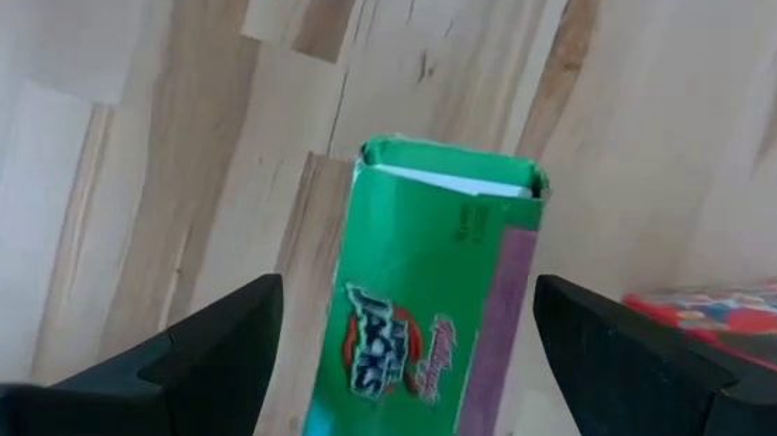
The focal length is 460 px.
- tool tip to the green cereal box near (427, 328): 3 cm
